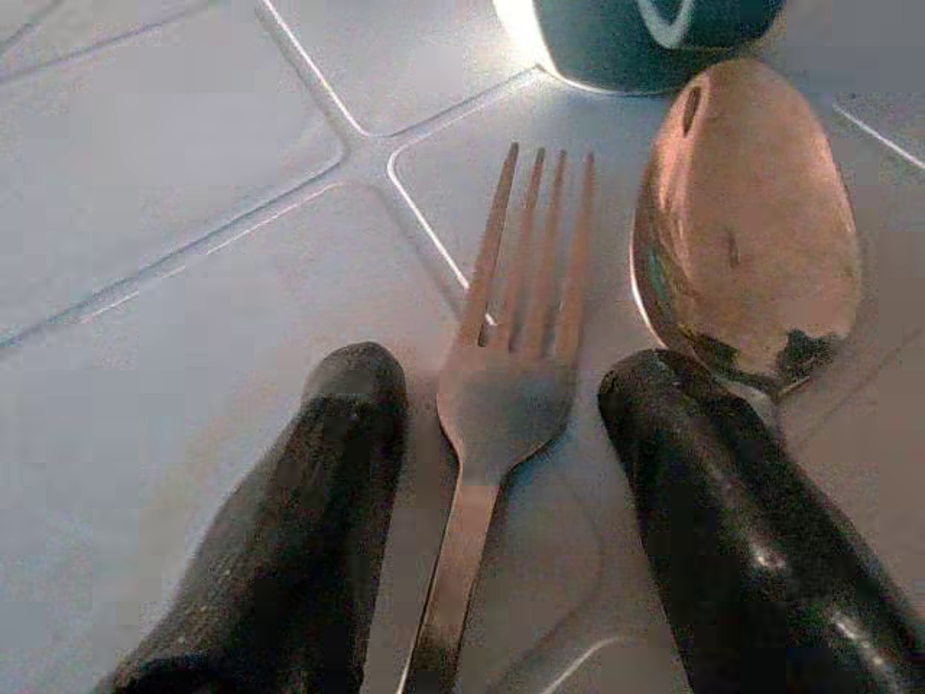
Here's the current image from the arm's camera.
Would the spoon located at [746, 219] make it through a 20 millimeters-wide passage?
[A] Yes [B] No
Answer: B
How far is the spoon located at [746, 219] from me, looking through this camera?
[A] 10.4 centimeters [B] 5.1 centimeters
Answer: A
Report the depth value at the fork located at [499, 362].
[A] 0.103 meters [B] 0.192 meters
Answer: A
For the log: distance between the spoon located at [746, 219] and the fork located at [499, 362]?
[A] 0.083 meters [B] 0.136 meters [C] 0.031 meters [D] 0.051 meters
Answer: D
